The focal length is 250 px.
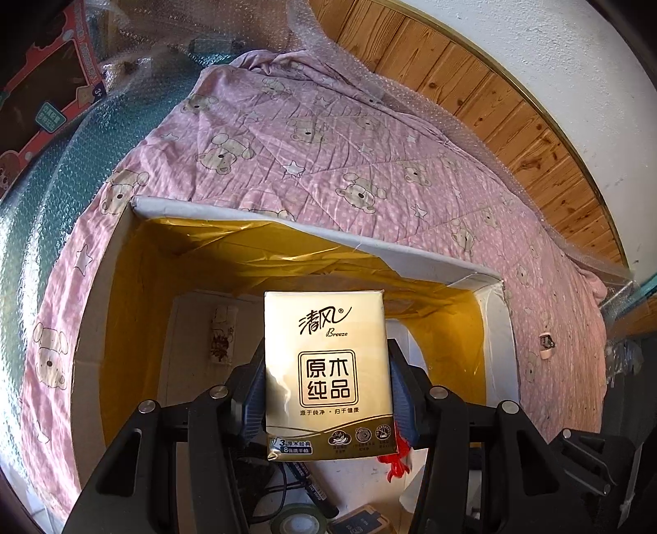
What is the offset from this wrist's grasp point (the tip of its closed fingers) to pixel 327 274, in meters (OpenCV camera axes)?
(0.000, -0.037, 0.011)

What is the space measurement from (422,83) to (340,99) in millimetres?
170

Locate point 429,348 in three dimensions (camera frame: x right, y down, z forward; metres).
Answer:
(0.091, 0.063, 0.211)

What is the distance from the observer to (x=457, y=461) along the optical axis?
4.6 centimetres

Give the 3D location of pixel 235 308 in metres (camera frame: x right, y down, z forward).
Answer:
(-0.074, 0.023, 0.190)

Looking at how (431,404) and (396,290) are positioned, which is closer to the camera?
(431,404)

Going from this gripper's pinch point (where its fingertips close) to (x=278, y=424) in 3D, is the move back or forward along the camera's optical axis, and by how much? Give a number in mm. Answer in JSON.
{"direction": "back", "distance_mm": 44}

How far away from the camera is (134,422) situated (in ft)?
0.171

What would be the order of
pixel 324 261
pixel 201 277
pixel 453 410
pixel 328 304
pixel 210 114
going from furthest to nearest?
pixel 210 114 → pixel 201 277 → pixel 324 261 → pixel 328 304 → pixel 453 410

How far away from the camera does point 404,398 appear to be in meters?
0.080

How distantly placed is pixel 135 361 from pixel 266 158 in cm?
25.1

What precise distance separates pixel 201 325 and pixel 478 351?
208mm

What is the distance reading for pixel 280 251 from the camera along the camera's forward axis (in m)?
0.120

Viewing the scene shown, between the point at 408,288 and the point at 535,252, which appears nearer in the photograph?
the point at 408,288

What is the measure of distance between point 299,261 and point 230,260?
0.124ft

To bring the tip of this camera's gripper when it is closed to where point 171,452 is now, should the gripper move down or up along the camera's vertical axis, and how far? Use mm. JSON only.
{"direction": "down", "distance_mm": 22}

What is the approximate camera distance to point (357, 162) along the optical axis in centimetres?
31.8

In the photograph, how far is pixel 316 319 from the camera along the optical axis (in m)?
0.103

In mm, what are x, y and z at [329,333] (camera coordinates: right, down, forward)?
(0, 22, 101)

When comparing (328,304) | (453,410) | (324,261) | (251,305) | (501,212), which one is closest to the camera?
(453,410)

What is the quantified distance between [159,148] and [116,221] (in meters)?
0.219

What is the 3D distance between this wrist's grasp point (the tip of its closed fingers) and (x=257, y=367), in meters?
0.048

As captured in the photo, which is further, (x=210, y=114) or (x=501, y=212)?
(x=501, y=212)

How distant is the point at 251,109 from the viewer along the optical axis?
29.4 cm

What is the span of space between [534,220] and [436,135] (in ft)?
1.187

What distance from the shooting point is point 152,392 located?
13.0 centimetres

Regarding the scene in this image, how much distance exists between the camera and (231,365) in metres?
0.176
